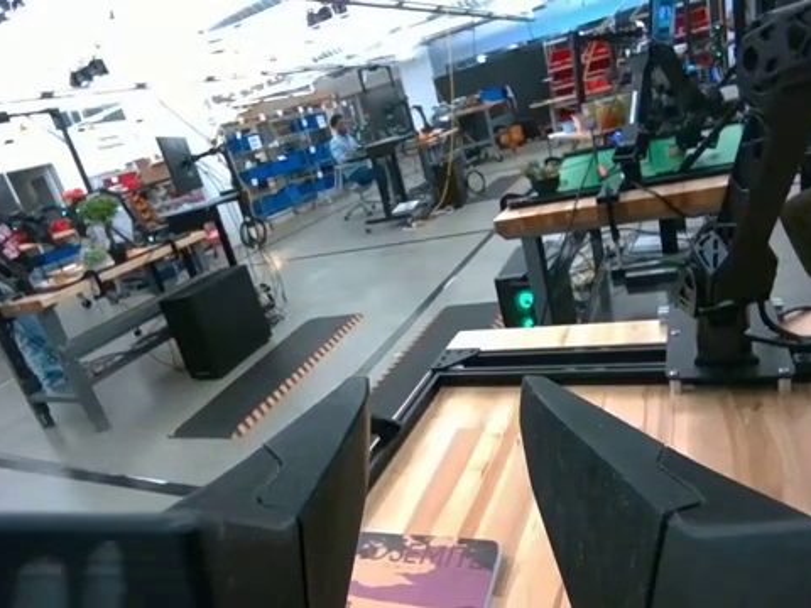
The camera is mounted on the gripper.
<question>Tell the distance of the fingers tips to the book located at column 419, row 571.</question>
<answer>I'd put it at 432 mm.</answer>
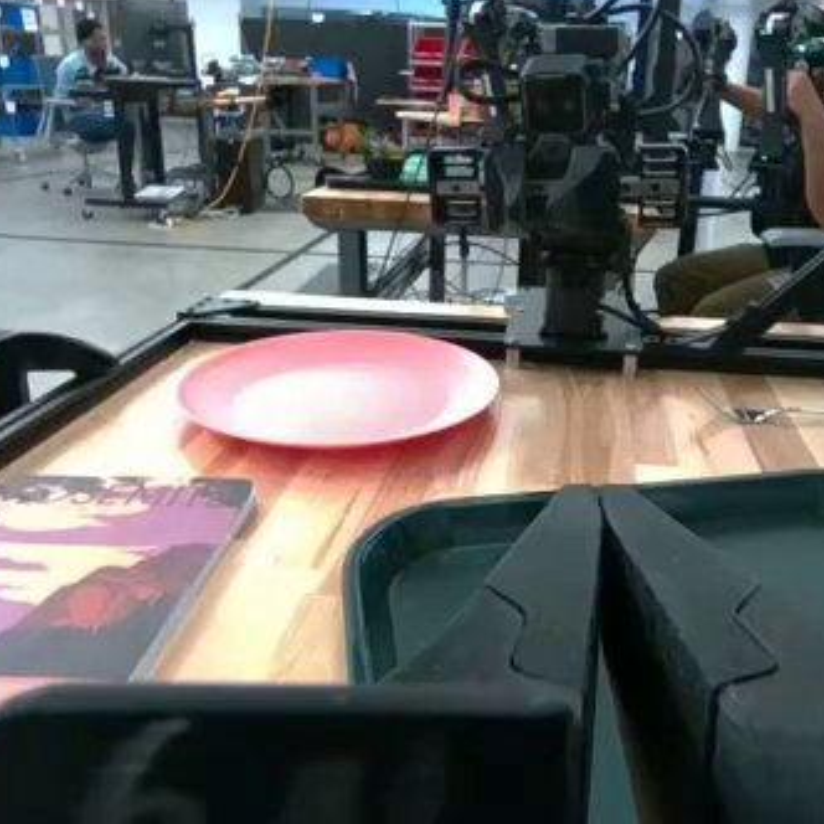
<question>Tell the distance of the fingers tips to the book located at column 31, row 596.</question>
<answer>I'd put it at 382 mm.</answer>
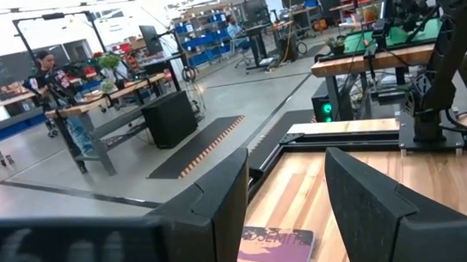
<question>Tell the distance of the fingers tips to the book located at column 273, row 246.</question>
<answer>I'd put it at 430 mm.</answer>
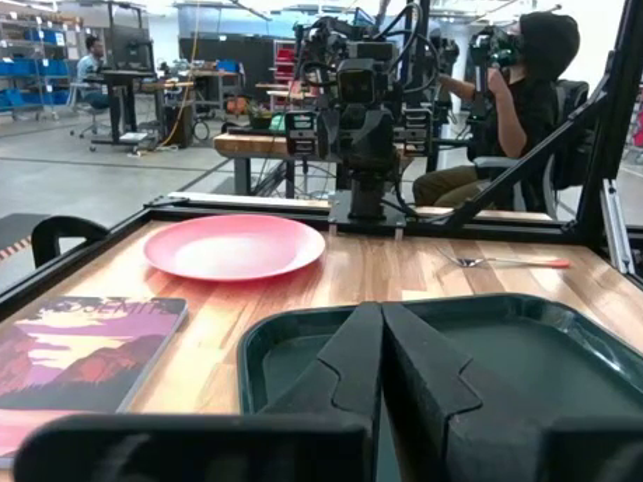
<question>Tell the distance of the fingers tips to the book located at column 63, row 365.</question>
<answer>I'd put it at 381 mm.</answer>
